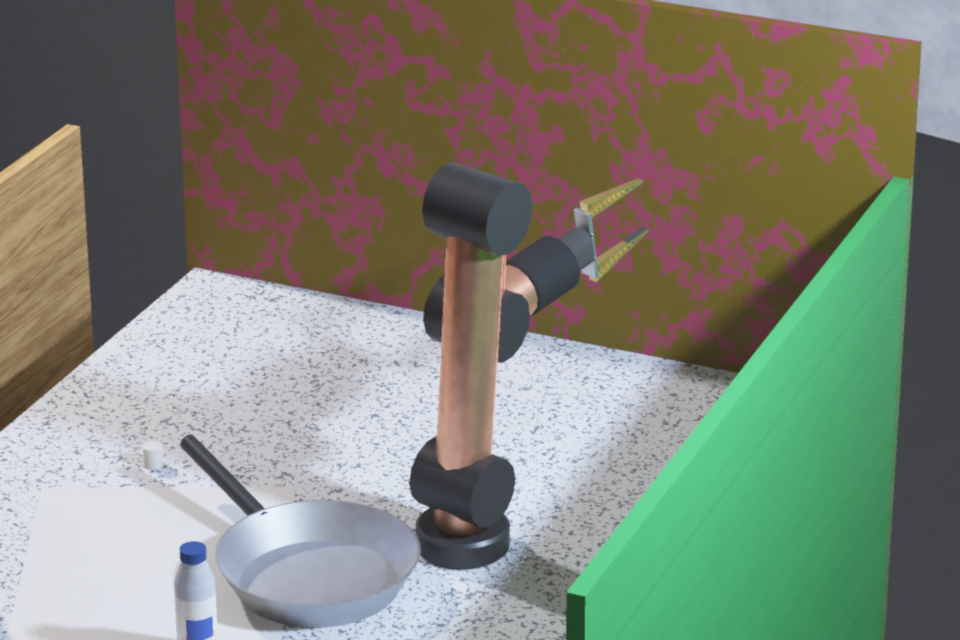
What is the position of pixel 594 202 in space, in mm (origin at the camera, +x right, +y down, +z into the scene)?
(138, -141, 3932)

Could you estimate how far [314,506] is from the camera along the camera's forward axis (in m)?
3.914

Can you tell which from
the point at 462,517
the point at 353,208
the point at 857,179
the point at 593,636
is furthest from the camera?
the point at 353,208

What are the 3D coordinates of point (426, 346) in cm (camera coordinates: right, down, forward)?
(-7.2, 3.6, 437.6)

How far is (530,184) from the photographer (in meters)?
4.314

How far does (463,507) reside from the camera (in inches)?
150.32

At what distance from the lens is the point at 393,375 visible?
430.2 centimetres

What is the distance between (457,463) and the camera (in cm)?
382.1

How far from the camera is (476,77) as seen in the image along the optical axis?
4.279 m

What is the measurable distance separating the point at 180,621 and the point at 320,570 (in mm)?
247

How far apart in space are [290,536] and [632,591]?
0.685 metres

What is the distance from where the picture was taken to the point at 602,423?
4.182 meters

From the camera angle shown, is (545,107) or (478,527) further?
(545,107)

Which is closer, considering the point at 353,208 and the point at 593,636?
the point at 593,636

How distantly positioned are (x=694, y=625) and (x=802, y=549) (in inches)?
15.76

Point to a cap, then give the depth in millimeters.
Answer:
[152, 455], 4066 millimeters

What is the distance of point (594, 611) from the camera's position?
10.610 feet

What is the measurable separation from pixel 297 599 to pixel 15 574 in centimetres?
34.2
